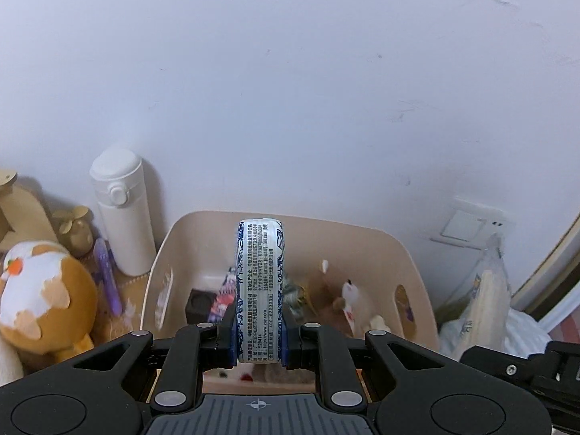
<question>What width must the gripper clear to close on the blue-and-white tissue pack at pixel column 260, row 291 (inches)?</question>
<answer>0.8 in</answer>
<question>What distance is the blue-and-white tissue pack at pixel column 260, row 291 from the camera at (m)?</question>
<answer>0.125 m</answer>
